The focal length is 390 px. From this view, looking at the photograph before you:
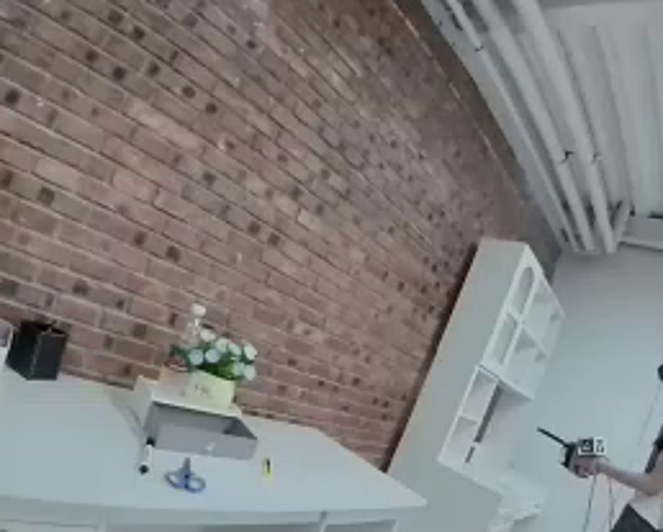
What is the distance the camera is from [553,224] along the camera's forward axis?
8.826 feet

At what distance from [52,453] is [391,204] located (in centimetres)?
141.6

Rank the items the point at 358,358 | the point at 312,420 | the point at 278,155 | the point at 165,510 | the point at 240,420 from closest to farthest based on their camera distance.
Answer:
the point at 165,510 < the point at 240,420 < the point at 278,155 < the point at 312,420 < the point at 358,358

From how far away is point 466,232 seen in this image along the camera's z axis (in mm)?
1986

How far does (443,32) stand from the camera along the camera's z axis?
5.562 ft

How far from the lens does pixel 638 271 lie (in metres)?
2.351

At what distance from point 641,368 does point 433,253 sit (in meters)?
1.731

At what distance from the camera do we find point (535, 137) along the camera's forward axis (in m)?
2.021

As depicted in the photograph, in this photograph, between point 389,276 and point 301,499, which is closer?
point 301,499

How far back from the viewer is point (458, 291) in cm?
201.3

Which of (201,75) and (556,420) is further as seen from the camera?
(556,420)

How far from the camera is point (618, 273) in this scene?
96.05 inches

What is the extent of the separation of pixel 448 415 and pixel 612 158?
1.983 metres

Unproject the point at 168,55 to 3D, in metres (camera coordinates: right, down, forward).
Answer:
(-0.451, -0.590, 1.046)

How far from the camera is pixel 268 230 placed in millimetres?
1300

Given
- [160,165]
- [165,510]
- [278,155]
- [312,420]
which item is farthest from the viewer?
[312,420]

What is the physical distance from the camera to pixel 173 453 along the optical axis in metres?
0.727

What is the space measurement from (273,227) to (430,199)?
31.73 inches

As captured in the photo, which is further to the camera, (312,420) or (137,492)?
(312,420)

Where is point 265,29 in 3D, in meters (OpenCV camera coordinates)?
(-0.218, -0.748, 1.206)

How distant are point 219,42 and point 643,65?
189.9 cm

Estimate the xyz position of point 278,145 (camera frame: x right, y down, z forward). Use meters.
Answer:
(-0.172, -0.391, 1.290)

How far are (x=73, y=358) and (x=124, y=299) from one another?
0.210 m
